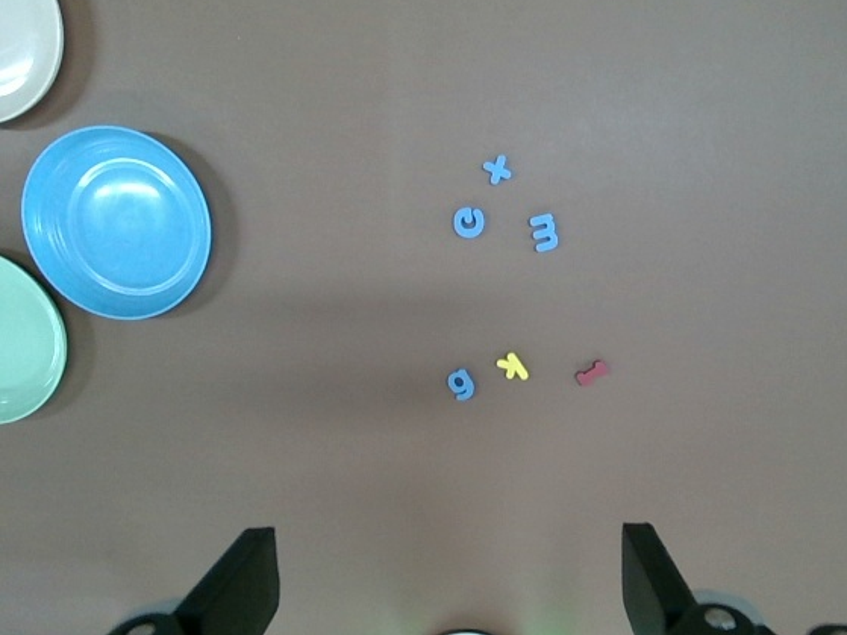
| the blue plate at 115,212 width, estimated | 194 mm |
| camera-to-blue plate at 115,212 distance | 618 mm |
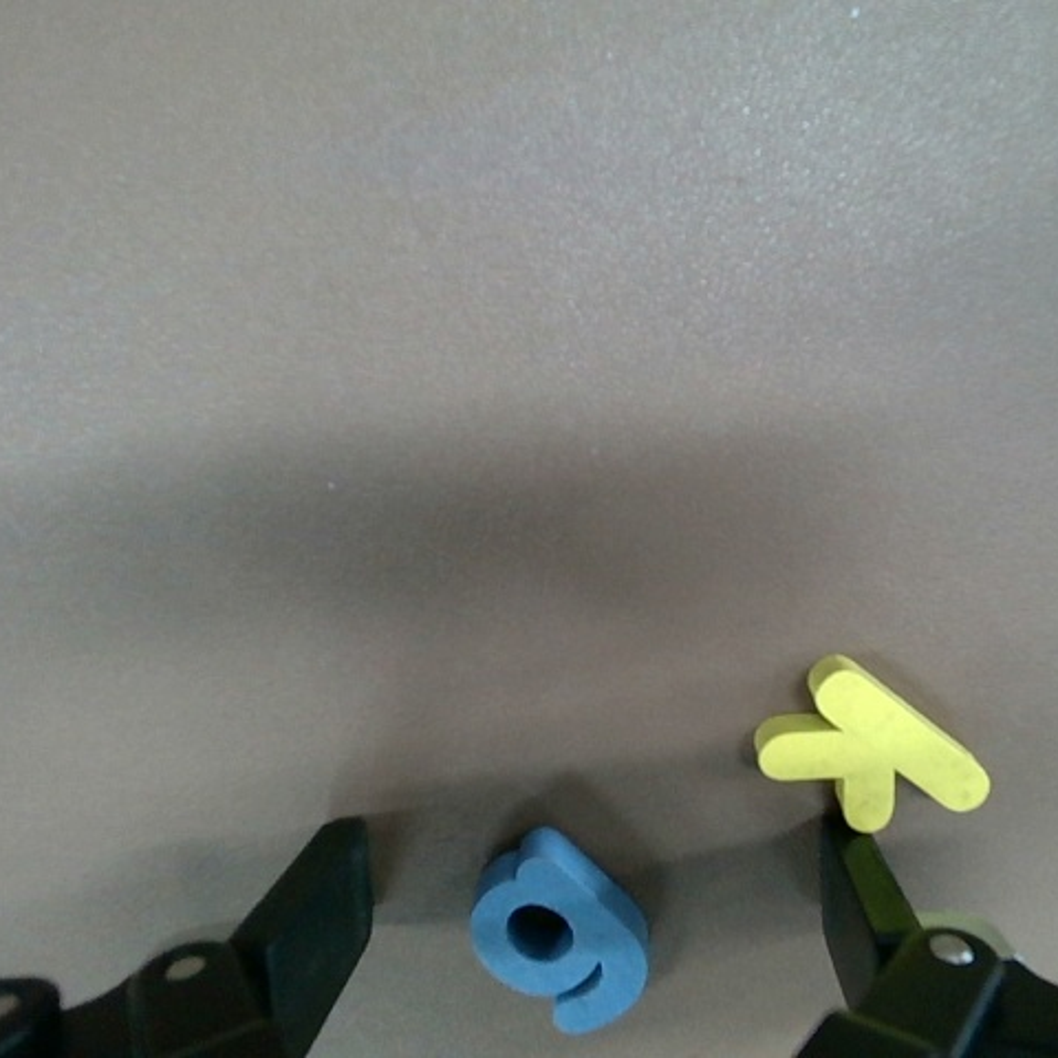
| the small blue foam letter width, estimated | 33 mm |
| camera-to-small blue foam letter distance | 145 mm |
